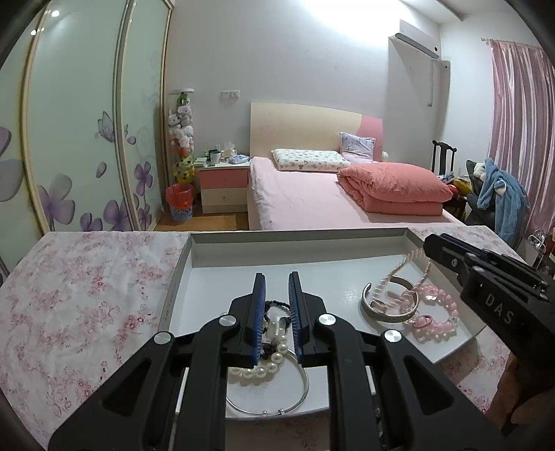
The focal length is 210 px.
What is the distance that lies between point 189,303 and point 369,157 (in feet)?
7.45

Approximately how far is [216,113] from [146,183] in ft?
3.10

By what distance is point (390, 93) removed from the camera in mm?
1923

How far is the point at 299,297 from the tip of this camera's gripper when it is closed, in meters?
0.04

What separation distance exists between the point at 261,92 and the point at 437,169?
2.24 metres

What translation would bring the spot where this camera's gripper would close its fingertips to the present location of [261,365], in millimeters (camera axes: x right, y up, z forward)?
(-12, -75, 11)

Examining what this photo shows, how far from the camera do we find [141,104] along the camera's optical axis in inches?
48.23

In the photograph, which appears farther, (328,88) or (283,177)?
(328,88)

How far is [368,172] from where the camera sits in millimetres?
1150

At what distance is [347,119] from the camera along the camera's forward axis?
196.8 cm

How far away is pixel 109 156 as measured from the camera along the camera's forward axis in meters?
0.96

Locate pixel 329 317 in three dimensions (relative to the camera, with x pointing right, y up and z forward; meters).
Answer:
(0.021, -0.036, 0.077)

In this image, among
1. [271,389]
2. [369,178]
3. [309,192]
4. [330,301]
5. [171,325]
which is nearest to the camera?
[271,389]

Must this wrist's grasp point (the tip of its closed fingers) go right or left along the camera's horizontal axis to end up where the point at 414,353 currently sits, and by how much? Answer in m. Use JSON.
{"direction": "right", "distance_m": 0.048}

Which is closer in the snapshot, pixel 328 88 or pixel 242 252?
pixel 242 252

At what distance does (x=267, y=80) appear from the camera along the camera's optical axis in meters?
1.74

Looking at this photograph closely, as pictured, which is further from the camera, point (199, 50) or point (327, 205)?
point (199, 50)

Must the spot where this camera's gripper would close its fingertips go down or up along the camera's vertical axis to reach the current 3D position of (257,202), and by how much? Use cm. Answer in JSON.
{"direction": "up", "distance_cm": 17.0}

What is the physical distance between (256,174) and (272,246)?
1.43 m

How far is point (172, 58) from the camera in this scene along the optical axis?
1.43 m

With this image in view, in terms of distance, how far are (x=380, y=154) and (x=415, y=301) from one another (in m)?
2.40

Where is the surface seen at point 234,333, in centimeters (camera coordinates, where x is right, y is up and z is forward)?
(-1.6, -4.1, 7.3)

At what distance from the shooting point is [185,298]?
0.20m

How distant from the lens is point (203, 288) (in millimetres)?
217

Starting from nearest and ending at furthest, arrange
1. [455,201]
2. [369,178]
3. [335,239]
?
[335,239] < [369,178] < [455,201]

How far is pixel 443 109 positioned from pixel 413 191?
233.4cm

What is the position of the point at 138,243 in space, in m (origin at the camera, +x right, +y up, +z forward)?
(-0.212, -0.028, 0.278)
